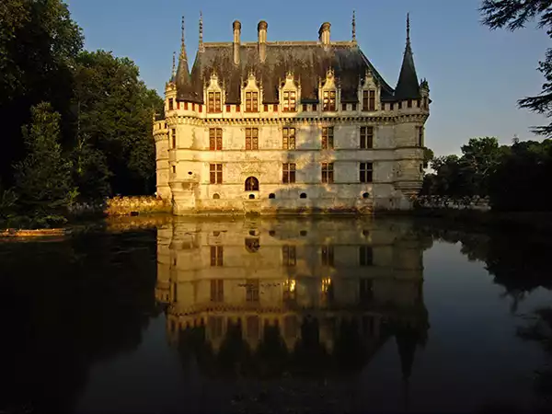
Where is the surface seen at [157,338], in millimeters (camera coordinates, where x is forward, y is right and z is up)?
(6453, -2033, -2255)

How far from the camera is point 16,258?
1347cm

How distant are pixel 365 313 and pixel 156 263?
782 centimetres

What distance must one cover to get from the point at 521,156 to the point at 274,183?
19.5 m

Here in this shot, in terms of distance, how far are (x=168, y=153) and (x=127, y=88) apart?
1481cm

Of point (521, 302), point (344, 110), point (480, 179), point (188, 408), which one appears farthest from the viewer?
point (480, 179)

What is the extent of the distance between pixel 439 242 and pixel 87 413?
1718 cm

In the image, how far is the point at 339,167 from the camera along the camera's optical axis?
3566 cm

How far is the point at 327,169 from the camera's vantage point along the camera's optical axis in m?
35.8

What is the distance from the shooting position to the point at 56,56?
29188 mm

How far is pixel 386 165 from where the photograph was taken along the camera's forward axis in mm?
35438

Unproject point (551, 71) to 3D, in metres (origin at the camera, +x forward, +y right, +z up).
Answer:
(21.28, 15.63, 7.70)

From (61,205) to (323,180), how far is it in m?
22.2

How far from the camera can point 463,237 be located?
19.9m

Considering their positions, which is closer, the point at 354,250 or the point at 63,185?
the point at 354,250

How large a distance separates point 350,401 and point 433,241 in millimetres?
15585

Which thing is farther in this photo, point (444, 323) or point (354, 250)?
point (354, 250)

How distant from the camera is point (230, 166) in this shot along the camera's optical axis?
3534 centimetres

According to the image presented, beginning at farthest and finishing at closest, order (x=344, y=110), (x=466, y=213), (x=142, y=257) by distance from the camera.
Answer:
(x=344, y=110) > (x=466, y=213) > (x=142, y=257)

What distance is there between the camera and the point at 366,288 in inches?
377

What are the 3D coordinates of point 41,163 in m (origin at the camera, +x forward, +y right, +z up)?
(20.38, -12.71, 2.37)

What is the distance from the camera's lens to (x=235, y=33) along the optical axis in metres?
37.9

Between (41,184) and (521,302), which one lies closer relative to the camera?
(521,302)
